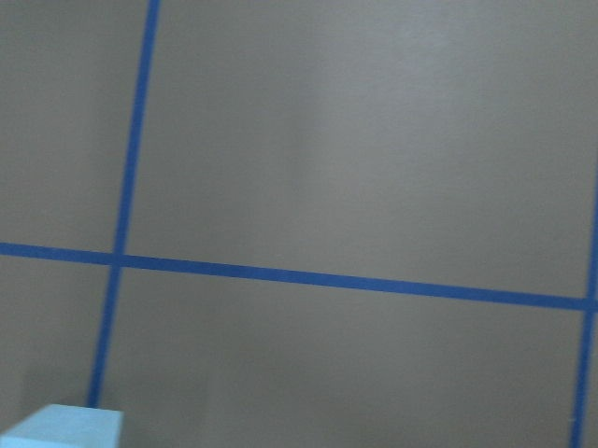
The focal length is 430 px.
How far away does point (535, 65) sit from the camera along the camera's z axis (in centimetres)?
38.1

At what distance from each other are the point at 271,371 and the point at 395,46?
30.0 cm

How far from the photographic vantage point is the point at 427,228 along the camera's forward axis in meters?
0.370

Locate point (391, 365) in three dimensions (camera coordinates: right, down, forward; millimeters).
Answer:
(77, 120, 361)

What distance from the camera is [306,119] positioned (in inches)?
14.62

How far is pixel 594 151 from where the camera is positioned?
378 millimetres

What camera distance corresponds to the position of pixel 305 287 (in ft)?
1.189

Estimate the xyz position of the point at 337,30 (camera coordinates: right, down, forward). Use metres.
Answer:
(0.034, -0.168, 0.377)

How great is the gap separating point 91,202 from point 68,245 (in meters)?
0.041

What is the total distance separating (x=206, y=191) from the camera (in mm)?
365

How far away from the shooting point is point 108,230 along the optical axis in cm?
36.0

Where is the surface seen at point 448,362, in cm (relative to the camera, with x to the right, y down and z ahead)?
(12.5, 11.8, 36.3)

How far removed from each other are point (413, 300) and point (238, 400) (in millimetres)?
168

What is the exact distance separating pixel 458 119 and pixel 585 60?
13.0cm

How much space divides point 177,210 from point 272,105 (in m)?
0.120

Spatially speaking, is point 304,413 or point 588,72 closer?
point 304,413

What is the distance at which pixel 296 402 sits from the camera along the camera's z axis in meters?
0.356

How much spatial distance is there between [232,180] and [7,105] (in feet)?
0.657

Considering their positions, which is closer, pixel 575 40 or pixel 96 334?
pixel 96 334

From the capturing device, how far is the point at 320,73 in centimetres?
37.4

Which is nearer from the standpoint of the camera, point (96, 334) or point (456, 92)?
point (96, 334)
